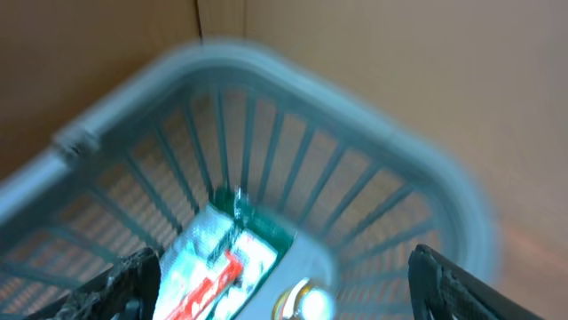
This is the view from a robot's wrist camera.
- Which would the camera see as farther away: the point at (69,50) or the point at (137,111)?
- Between the point at (69,50) and the point at (137,111), the more distant from the lens is the point at (69,50).
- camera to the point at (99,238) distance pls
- The point at (99,238) is at a depth of 26.6cm.
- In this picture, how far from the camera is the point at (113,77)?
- Along the camera's viewing axis, the point at (113,77) is 36.3cm out.
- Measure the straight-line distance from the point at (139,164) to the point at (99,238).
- The point at (139,164) and the point at (99,238) are 8.3cm apart.
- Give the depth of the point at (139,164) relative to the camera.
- The point at (139,164) appears at a camera distance of 25.4cm.
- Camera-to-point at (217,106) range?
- In camera coordinates, the point at (217,106) has a depth of 28.9cm.
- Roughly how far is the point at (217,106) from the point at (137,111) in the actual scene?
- Going straight from the point at (217,106) to the point at (137,111) covers 8.9cm.
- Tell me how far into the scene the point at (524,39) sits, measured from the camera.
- From where the picture was taken, the point at (524,39) is about 32.0cm away.
